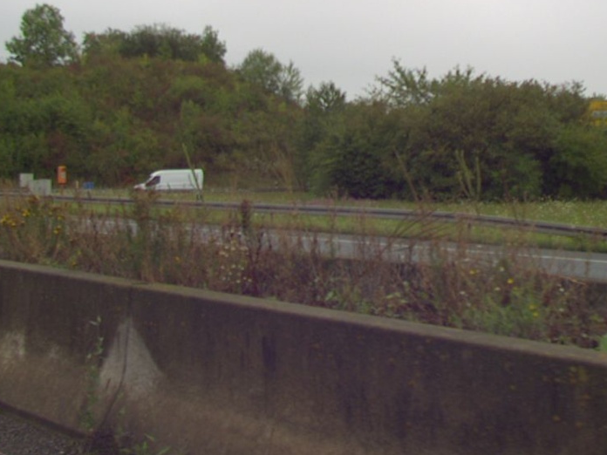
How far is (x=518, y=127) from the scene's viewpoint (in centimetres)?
3920

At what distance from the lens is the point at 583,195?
42480 mm

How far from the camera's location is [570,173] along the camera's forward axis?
41.3 m

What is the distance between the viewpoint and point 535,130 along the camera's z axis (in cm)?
4064

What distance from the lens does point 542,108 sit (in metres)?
42.1

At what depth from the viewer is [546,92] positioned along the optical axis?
4939 centimetres

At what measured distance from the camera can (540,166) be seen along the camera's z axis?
38.5 meters
